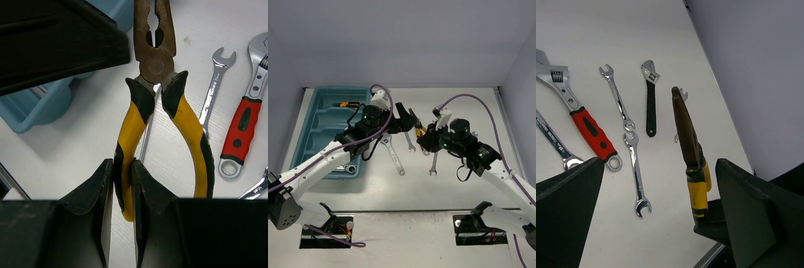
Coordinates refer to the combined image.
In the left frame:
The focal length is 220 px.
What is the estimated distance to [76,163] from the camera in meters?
0.425

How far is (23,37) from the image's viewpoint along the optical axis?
0.277ft

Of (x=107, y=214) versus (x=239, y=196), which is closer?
(x=107, y=214)

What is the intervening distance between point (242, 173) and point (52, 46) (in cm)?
33.0

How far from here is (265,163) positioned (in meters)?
0.331

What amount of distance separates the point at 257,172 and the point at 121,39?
317 millimetres

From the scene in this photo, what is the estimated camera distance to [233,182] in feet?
1.106

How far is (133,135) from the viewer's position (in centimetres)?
13.0

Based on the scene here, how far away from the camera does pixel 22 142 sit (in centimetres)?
47.9

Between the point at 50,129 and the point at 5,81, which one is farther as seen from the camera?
the point at 50,129

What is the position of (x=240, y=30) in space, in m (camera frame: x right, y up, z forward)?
(0.189, 0.184, 0.398)

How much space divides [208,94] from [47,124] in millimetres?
333

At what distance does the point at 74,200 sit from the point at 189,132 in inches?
3.12

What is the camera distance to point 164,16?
0.371ft

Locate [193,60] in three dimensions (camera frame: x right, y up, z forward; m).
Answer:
(0.108, 0.135, 0.410)

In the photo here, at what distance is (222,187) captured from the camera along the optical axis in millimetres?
339

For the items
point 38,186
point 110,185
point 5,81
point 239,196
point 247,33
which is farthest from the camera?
point 38,186
